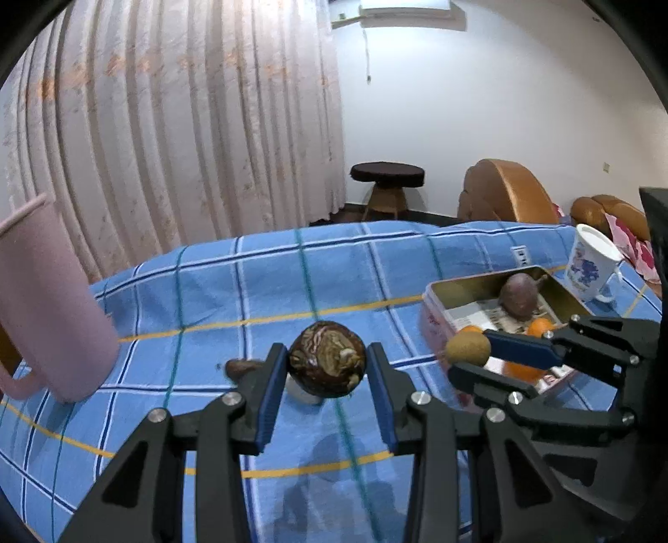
the spot at pixel (478, 233) camera distance - 30.2 cm.
the spot at pixel (259, 390) camera distance - 8.3 cm.
the spot at pixel (454, 290) camera distance - 24.6 cm.
